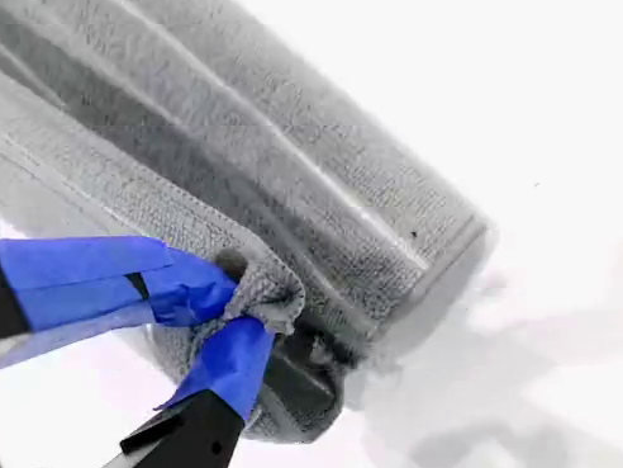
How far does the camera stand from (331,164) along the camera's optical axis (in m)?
0.176

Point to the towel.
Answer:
(280,159)

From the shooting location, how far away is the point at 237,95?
0.181m

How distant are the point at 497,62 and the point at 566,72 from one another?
19mm

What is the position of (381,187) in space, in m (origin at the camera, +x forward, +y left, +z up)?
(0.174, -0.021, 0.014)

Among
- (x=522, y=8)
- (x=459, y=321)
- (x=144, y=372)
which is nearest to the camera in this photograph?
(x=522, y=8)

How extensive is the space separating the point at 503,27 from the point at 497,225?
0.057m

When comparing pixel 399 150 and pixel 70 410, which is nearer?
pixel 399 150

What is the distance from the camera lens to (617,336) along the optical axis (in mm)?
171

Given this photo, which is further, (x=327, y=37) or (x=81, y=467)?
(x=81, y=467)

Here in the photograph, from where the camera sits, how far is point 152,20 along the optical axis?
18.5 centimetres

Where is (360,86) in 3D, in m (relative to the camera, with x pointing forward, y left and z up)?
(0.182, -0.015, 0.046)

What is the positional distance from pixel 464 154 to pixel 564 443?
0.329 ft

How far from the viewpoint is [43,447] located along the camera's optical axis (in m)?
0.310

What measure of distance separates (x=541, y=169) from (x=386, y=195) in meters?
0.045

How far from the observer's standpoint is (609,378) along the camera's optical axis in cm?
17.6

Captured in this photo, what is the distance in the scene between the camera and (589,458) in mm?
185

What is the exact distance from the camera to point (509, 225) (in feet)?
0.576
